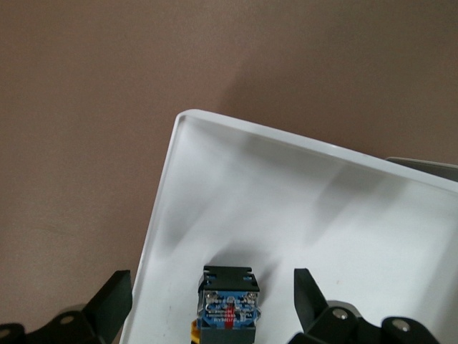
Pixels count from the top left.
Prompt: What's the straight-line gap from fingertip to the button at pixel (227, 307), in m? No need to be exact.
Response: 0.02

